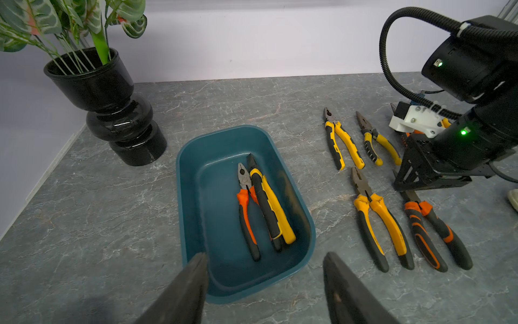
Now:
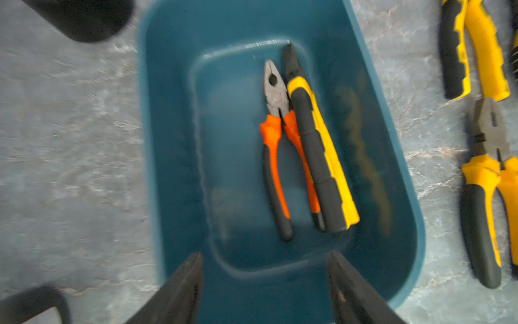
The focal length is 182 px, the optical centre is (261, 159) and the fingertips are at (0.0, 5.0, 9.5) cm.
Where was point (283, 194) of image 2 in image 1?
[252, 231]
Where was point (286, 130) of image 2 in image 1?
[251, 196]
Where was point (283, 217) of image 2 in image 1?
[253, 244]
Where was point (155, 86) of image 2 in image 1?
[182, 180]
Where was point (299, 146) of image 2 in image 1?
[258, 202]
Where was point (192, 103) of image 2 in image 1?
[198, 188]
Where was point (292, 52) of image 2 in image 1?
[251, 157]
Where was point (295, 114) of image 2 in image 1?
[254, 186]
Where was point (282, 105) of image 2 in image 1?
[248, 183]
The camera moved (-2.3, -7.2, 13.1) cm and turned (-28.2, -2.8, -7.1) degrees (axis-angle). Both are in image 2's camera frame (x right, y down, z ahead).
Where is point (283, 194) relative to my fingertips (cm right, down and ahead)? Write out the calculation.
Match in image 1: (252, 231)
Lens distortion: small
Corrected for the turn = (252, 231) rotated by (28.2, 2.8, 7.1) degrees = (259, 137)
Disparity in y = 137 - 194 = -57 px
Pixels from centre = 137 - 159 = -22 px
Depth = (focal length * move down - pixels from centre * move ahead) / disparity = (182 * (-7.2) - (-22) * 13.1) / (-57) = (-1310.4 - (-288.2)) / (-57) = -1022.2 / (-57) = 17.9 cm
Right of the camera ~ 2.2 cm
Down from the camera ~ 3.2 cm
Offset = (right, down, depth) - fingertips = (2.2, 3.2, 17.9) - (0.0, 5.0, 9.5) = (2.2, -1.8, 8.4) cm
Would the fingertips close on that exact spot? no
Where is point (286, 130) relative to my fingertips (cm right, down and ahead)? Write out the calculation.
Match in image 1: (251, 196)
Lens distortion: small, but non-square pixels can throw off triangulation
Depth by eye ~ 17.9 cm
Right of the camera ~ 2.5 cm
Down from the camera ~ -2.6 cm
Offset = (right, down, depth) - fingertips = (2.5, -2.6, 17.9) - (0.0, 5.0, 9.5) = (2.5, -7.6, 8.4) cm
Would the fingertips close on that exact spot? no
